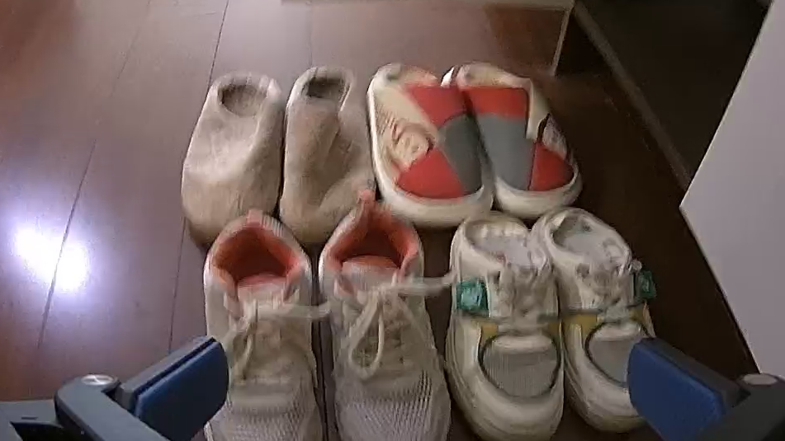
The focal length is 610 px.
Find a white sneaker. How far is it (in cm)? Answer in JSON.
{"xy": [506, 360], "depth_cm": 48.6}
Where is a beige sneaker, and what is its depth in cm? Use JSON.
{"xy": [327, 144], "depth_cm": 66.3}
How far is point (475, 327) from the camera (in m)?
0.508
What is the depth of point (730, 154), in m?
0.462
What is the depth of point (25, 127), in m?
0.701
